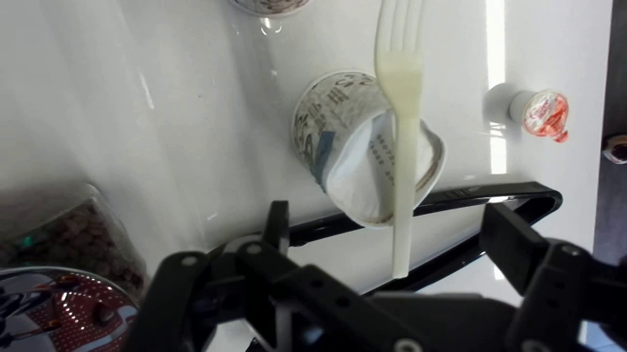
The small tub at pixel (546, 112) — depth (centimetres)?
Relative to the camera, the small tub at pixel (546, 112) sits at a depth of 26.5 cm.
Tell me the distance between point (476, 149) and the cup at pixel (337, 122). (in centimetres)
The actual distance between point (476, 149) and the cup at pixel (337, 122) is close to 16.3 cm.
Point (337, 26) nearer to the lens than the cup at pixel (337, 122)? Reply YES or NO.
NO
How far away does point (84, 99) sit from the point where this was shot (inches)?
Point (84, 99) sits 10.3 in from the camera.
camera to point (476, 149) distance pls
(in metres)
Point (476, 149) is at a depth of 0.300 m.
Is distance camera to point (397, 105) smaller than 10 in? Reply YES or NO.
YES
